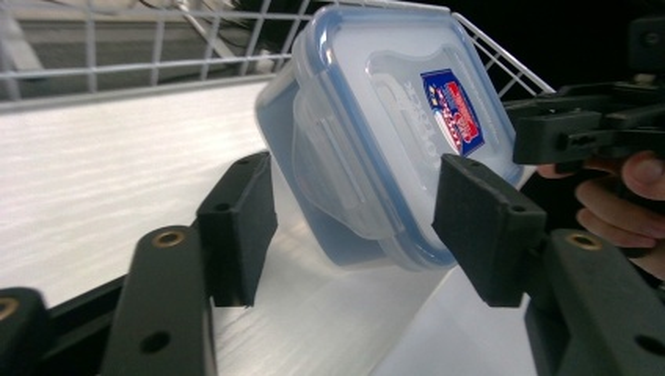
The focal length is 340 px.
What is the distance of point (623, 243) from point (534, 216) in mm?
195

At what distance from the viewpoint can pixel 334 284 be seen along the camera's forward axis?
0.358 metres

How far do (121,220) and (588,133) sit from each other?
34.5 centimetres

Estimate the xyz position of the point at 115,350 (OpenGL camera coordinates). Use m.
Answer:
(-0.030, -0.023, -0.047)

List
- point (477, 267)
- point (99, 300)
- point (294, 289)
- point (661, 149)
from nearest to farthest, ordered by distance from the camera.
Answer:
1. point (99, 300)
2. point (477, 267)
3. point (661, 149)
4. point (294, 289)

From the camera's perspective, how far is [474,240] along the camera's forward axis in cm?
8.9

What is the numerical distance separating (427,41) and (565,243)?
0.157 metres

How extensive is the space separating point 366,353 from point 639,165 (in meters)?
0.272

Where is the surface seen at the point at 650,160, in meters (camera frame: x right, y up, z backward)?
(0.159, 0.014, -0.170)

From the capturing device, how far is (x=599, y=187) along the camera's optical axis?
226mm

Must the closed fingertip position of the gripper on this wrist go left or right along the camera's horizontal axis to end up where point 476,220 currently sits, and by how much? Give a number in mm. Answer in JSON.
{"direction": "right", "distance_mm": 27}

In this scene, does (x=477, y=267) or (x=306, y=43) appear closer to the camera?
(x=477, y=267)

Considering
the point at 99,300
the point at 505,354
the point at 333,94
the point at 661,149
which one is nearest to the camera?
the point at 99,300

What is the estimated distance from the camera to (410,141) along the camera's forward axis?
0.513 feet

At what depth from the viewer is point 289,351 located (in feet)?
0.965

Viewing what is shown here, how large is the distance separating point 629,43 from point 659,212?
0.351 ft

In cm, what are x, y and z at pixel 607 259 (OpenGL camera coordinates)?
(5.4, -1.4, -6.7)

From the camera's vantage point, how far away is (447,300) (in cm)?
43.2

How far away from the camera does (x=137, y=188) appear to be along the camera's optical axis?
1.064 feet

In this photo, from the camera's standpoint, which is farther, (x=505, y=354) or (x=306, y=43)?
(x=505, y=354)

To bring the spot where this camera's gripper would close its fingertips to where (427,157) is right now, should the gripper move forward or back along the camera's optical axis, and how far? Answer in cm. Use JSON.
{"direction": "forward", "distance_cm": 4.9}

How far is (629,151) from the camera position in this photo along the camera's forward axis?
16.5cm

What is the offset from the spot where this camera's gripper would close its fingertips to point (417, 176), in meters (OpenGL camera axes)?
(0.027, 0.007, -0.035)

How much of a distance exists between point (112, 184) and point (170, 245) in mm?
297

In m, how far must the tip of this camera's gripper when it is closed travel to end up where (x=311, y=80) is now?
0.051

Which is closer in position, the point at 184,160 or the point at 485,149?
the point at 485,149

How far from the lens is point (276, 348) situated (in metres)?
0.290
